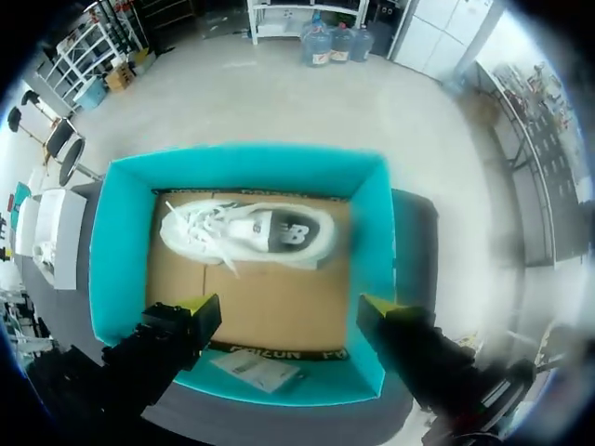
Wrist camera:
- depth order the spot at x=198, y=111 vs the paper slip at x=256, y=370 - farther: The spot at x=198, y=111.
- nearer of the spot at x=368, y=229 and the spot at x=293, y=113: The spot at x=368, y=229.
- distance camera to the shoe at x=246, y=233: 23.8 cm.
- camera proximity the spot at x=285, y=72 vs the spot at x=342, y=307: The spot at x=342, y=307.
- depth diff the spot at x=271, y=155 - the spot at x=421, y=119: -111.9 cm.
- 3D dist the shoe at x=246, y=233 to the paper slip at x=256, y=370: 19.0 cm.
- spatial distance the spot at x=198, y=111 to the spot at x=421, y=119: 200.2 cm.
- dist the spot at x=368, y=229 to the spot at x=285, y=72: 187.5 cm.
